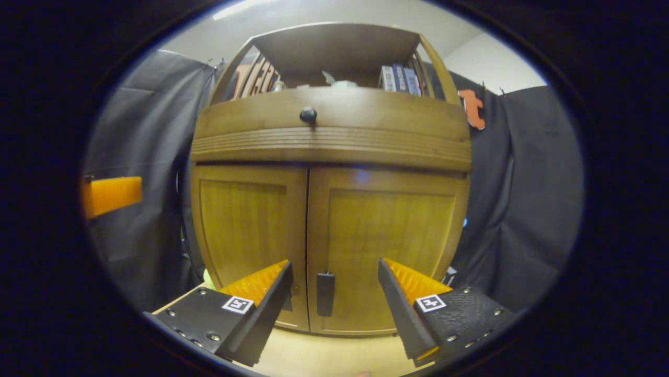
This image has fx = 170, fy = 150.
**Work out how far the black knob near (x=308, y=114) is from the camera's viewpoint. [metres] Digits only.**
0.243

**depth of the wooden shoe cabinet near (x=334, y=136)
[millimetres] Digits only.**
260

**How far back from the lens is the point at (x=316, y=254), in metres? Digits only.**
0.295

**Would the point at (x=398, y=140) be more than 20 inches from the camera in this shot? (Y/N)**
N

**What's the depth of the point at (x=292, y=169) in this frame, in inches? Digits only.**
11.0

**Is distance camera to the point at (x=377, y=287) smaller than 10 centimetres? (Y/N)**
N

